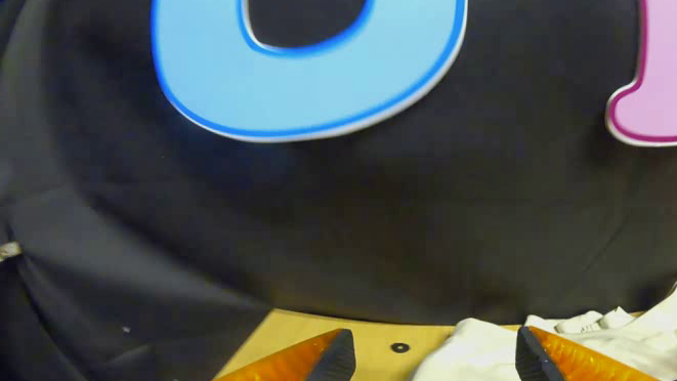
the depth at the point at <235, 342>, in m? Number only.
0.527
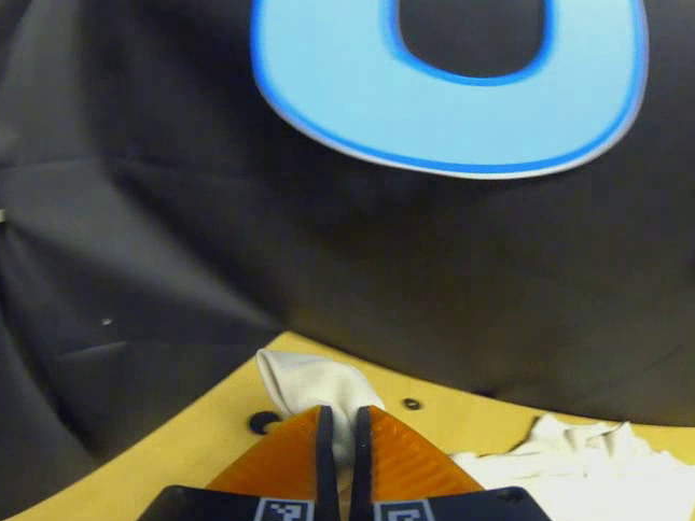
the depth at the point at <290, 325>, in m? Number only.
0.500
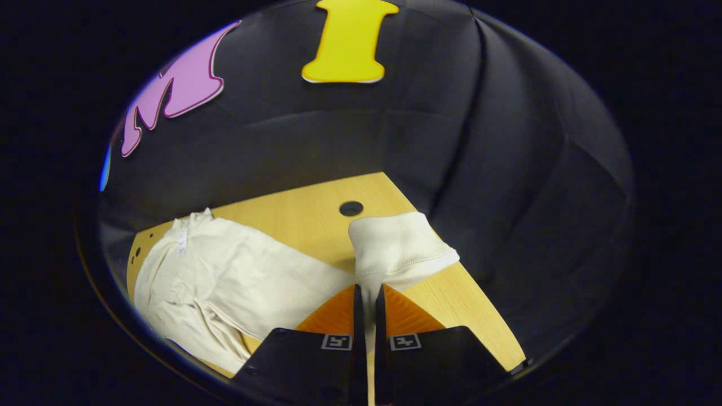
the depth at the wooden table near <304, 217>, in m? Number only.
0.387
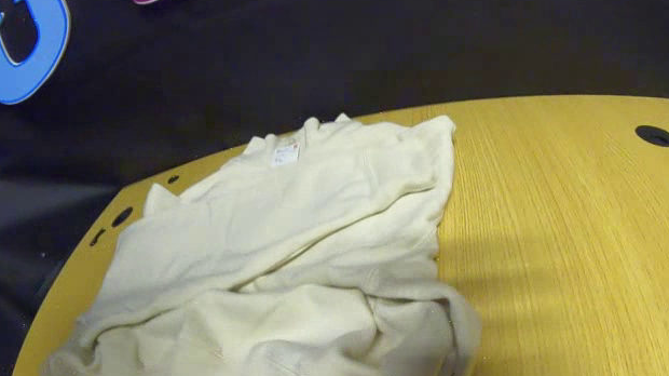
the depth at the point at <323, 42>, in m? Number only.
0.422
